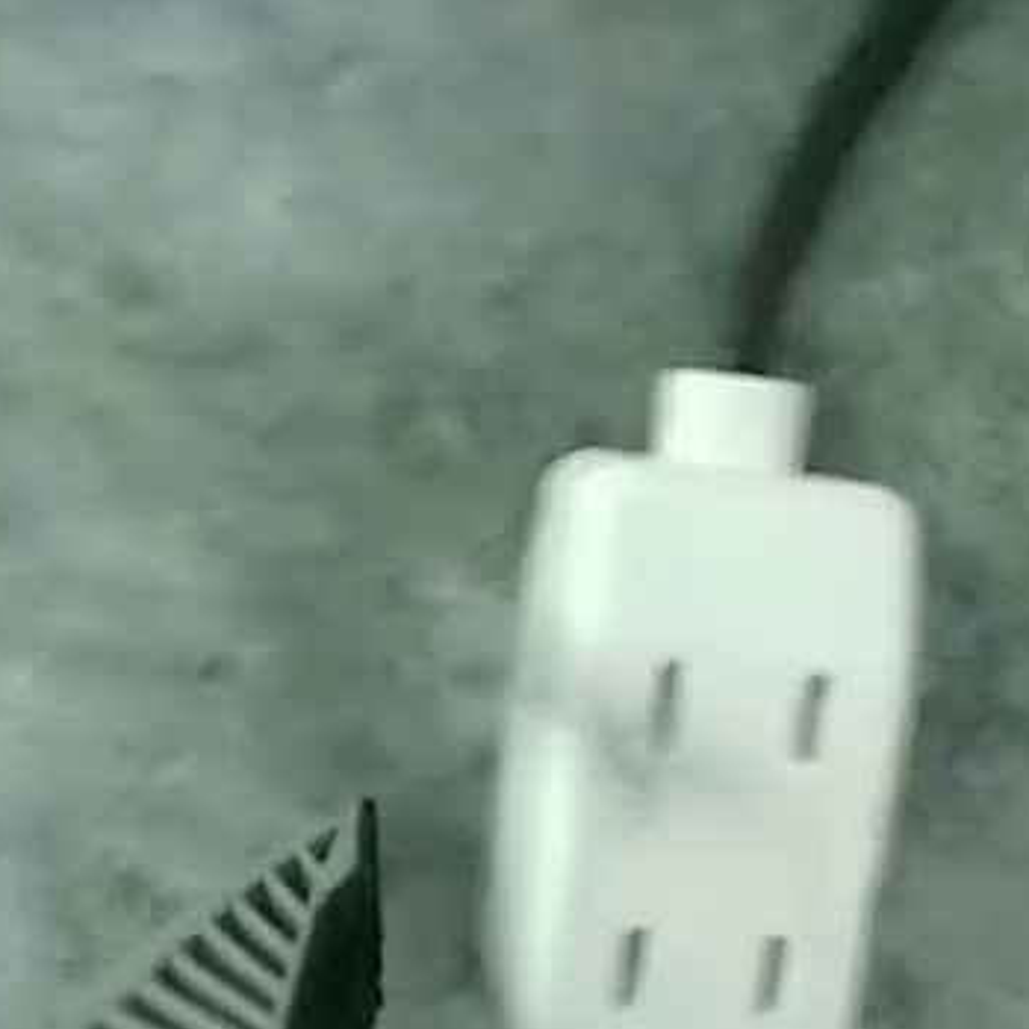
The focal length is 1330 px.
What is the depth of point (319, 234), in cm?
11.3
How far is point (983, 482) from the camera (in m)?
0.127
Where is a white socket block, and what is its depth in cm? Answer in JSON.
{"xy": [697, 753], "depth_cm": 11.0}
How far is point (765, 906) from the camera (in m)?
0.114
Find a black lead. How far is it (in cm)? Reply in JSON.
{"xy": [850, 131], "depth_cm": 11.5}
